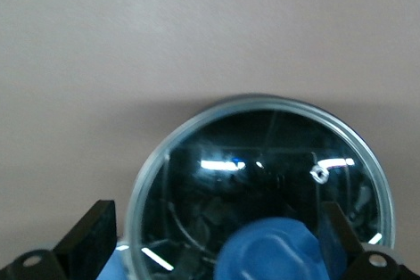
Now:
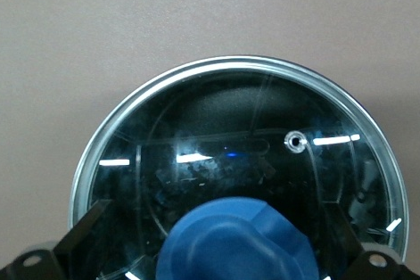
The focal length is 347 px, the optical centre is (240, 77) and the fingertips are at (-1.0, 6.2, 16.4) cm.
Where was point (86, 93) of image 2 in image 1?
[127, 98]
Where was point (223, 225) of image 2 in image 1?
[265, 236]
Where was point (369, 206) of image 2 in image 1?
[358, 224]
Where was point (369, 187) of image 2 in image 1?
[361, 209]
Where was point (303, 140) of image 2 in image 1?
[324, 173]
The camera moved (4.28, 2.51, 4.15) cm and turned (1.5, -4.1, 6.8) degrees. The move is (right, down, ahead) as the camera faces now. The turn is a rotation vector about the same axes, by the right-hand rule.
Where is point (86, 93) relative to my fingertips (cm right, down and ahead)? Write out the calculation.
Match in image 1: (127, 98)
Lens distortion: small
With the camera's turn undone = (127, 98) rotated by (-1.5, 4.1, -6.8) degrees = (157, 118)
Disparity in x = 157 - 86 = 71 px
Pixels from centre = 157 - 240 = -83 px
Depth = (focal length * move right - pixels from centre * move ahead) / disparity = (347 * 4.28 - (-83) * 4.15) / 71 = (1485.16 - (-344.45)) / 71 = 1829.61 / 71 = 25.8 cm
Right of the camera = (x - centre x) * depth / focal length = (86 - 240) * 25.8 / 347 = -11.5 cm
Down from the camera = (y - centre y) * depth / focal length = (93 - 77) * 25.8 / 347 = 1.2 cm
From the fingertips = (right, down, depth) - fingertips = (-11.5, 1.2, 25.8) - (-1.0, 6.2, 16.4) = (-10.5, -5.0, 9.4) cm
Between the fingers? no
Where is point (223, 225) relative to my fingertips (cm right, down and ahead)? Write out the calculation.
Match in image 1: (265, 236)
Lens distortion: small
With the camera's turn undone = (265, 236) rotated by (-1.5, 4.1, -6.8) degrees = (310, 243)
Disparity in x = 310 - 223 = 87 px
Pixels from centre = 310 - 240 = 70 px
Depth = (focal length * move right - pixels from centre * move ahead) / disparity = (347 * 4.28 - 70 * 4.15) / 87 = (1485.16 - 290.5) / 87 = 1194.66 / 87 = 13.7 cm
Right of the camera = (x - centre x) * depth / focal length = (223 - 240) * 13.7 / 347 = -0.7 cm
Down from the camera = (y - centre y) * depth / focal length = (225 - 77) * 13.7 / 347 = 5.8 cm
From the fingertips = (right, down, depth) - fingertips = (-0.7, 5.8, 13.7) - (-1.0, 6.2, 16.4) = (0.3, -0.4, -2.7) cm
Between the fingers? maybe
